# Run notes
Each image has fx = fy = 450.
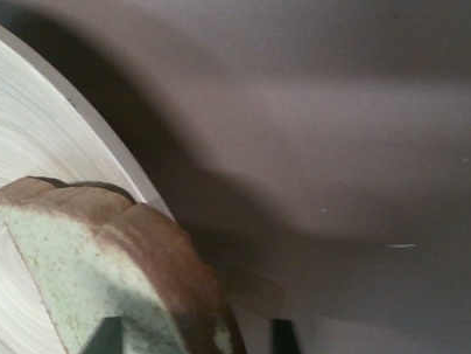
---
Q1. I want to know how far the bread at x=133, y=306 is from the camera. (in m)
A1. I'd say 0.144 m.

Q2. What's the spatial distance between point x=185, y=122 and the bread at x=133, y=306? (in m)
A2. Around 0.077 m.

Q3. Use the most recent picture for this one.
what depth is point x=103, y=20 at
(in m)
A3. Point x=103, y=20 sits about 0.185 m away.

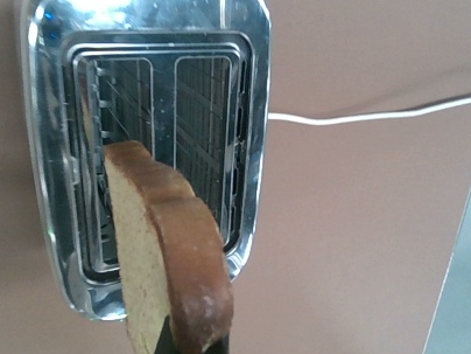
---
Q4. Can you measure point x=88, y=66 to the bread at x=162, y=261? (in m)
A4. It comes to 0.160 m.

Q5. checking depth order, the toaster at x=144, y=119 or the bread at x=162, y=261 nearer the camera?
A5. the bread

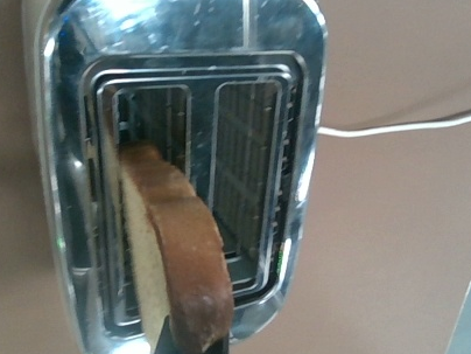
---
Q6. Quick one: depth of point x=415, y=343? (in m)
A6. It's about 0.813 m away.

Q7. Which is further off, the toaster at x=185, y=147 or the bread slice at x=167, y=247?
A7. Probably the toaster.

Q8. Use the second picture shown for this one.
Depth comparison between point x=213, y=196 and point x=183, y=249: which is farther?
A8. The farther one is point x=213, y=196.

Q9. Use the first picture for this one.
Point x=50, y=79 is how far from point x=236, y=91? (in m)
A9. About 0.065 m.

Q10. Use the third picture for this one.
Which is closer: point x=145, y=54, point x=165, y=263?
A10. Point x=165, y=263 is nearer.

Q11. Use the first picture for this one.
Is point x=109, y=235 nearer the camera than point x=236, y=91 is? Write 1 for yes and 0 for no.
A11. 1

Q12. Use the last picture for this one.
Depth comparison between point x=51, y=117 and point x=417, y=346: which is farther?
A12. I think point x=417, y=346.

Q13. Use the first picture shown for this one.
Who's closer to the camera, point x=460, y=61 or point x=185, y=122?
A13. Looks like point x=460, y=61.

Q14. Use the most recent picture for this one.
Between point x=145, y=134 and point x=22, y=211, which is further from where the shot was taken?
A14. Point x=22, y=211 is farther.

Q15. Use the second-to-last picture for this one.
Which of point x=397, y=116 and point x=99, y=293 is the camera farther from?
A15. Point x=397, y=116, I'd say.

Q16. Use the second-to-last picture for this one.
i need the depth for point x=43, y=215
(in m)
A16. It's about 0.280 m away.

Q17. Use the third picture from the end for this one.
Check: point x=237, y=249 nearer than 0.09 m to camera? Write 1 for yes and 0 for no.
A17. 0

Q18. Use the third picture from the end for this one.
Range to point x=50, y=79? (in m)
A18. Depth: 0.147 m.

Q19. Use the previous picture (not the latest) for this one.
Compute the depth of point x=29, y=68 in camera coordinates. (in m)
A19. The camera is 0.244 m from point x=29, y=68.

